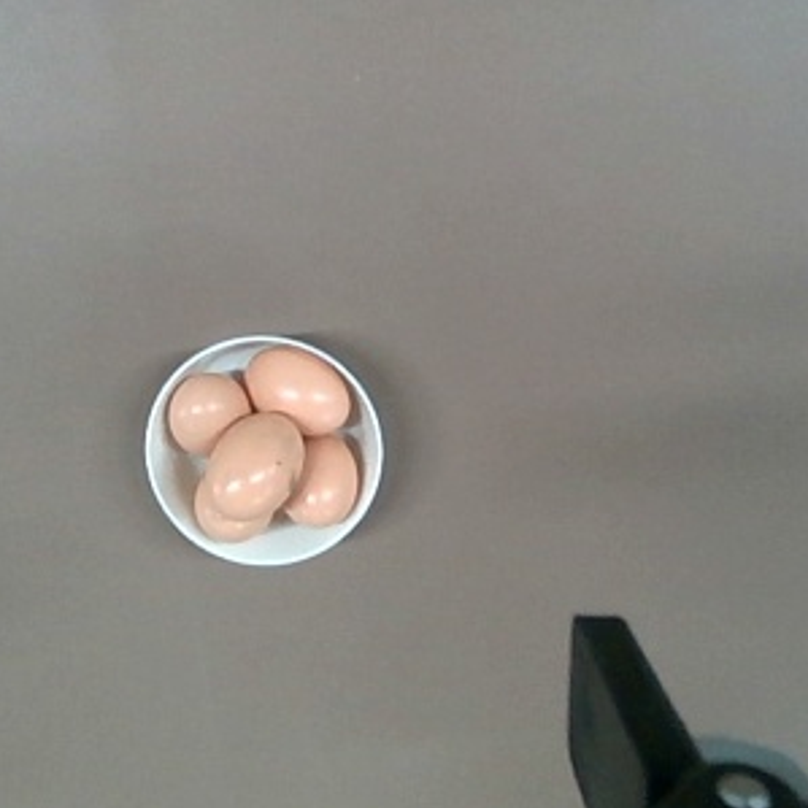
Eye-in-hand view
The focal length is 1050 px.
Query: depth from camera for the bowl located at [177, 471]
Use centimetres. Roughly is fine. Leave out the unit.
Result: 54
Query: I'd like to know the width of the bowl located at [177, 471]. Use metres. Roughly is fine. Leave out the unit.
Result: 0.12
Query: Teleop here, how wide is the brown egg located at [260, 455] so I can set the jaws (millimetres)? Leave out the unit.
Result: 54
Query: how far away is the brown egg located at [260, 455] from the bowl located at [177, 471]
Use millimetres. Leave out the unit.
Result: 67
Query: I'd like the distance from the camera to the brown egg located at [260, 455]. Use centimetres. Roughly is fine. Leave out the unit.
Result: 50
